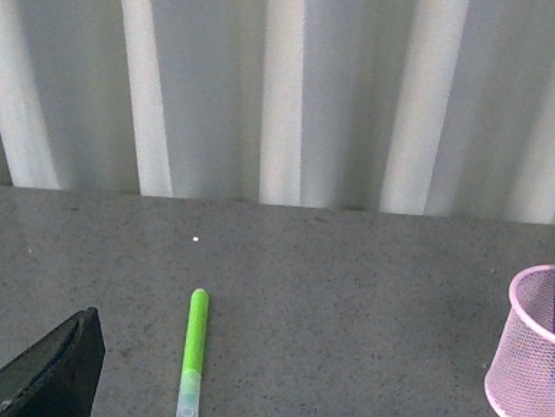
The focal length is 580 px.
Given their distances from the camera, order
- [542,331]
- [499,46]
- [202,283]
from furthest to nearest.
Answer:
[499,46] > [202,283] > [542,331]

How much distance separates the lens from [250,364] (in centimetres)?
46.2

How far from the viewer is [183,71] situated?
60.5cm

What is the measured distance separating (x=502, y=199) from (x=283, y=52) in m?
0.33

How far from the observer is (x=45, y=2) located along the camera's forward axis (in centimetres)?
58.8

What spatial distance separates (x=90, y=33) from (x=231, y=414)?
17.19 inches

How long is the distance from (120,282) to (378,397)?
0.26m

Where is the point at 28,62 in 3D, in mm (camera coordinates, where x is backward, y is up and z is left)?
(-601, 153, 261)

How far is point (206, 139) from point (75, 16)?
19.1 centimetres

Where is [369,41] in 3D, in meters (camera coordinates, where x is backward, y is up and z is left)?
(-0.601, 0.174, -0.096)

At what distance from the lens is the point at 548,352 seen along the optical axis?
1.232 feet

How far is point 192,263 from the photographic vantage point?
22.73 inches

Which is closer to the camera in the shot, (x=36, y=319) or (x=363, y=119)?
(x=36, y=319)

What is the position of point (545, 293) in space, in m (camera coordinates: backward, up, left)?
(-0.436, -0.065, -0.204)

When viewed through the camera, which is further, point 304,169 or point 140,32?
point 304,169

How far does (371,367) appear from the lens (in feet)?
1.53

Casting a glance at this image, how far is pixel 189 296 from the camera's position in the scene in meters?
0.53

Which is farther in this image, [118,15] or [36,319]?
[118,15]

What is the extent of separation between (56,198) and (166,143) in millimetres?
154

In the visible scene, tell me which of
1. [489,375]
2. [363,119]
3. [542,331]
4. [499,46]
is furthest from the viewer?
[363,119]

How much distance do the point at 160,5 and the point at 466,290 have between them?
0.41 m

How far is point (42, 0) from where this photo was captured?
23.00 inches

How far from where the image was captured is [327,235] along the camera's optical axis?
2.075ft
